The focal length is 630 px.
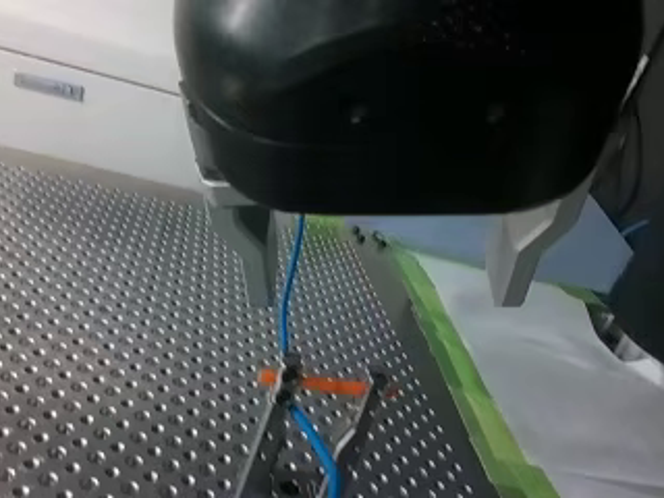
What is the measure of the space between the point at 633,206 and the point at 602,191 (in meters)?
0.098

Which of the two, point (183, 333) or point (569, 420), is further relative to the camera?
point (569, 420)

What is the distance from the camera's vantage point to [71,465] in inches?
13.03

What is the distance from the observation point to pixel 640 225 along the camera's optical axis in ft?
3.738

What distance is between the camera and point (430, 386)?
0.515 m

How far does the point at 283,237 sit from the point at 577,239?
59.6cm

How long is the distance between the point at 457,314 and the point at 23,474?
0.471m

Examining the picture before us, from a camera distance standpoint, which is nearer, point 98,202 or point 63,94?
point 98,202

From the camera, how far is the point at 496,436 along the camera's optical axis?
47.6cm

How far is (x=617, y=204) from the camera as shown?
1213 millimetres

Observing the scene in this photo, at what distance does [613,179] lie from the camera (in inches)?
48.66

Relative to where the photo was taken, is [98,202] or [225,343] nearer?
[225,343]

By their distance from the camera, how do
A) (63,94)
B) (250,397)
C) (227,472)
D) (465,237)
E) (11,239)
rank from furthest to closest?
(63,94)
(465,237)
(11,239)
(250,397)
(227,472)

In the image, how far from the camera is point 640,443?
0.547m

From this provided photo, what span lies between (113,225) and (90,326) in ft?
0.644

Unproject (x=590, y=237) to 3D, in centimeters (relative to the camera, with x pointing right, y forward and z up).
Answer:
(45.1, 110.3, 2.0)

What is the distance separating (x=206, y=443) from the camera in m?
0.377

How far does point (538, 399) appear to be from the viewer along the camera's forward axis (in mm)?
565

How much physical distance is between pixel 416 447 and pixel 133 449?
0.619 ft

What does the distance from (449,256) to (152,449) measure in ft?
1.949

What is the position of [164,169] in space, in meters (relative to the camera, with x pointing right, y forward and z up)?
(-0.321, 1.219, 0.153)

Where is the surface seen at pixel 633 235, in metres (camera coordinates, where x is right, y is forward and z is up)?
(0.546, 1.142, 0.024)

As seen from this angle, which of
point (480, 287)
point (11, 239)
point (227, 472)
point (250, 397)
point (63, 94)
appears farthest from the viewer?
point (63, 94)
